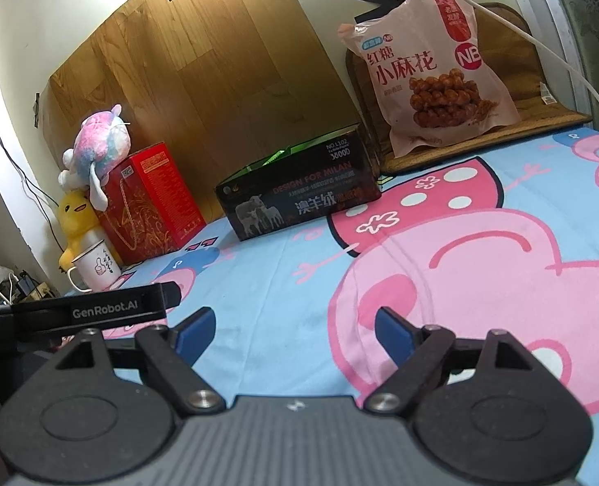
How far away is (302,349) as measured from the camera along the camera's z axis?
0.632 feet

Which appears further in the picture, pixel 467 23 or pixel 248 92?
pixel 248 92

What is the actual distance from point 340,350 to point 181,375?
0.130 meters

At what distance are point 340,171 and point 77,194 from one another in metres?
0.595

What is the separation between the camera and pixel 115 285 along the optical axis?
1.692ft

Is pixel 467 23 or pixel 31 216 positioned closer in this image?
pixel 467 23

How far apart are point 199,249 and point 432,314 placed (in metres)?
0.392

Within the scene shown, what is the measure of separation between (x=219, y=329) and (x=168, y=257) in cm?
31.4

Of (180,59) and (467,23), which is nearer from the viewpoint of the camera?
(467,23)

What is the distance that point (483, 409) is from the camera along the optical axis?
47mm

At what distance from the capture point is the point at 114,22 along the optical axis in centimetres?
44.7

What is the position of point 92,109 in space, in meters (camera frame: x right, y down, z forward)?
(-0.498, -0.319, 0.559)

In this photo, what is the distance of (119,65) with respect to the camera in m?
0.502

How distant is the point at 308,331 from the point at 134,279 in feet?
1.351

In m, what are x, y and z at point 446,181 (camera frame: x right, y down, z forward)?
(0.163, -0.067, 0.307)

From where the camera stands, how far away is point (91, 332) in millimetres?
75

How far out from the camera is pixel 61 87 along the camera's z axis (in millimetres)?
526

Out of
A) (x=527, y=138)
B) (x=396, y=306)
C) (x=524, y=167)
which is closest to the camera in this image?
(x=396, y=306)

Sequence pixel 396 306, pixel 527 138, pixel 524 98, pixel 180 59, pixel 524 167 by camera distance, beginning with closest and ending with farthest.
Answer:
pixel 396 306 < pixel 524 167 < pixel 527 138 < pixel 524 98 < pixel 180 59

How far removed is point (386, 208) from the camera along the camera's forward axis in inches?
12.51

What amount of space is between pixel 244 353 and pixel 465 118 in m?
0.413

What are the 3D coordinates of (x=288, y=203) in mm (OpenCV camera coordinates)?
(-13, -49, 379)

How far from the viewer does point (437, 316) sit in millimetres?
165
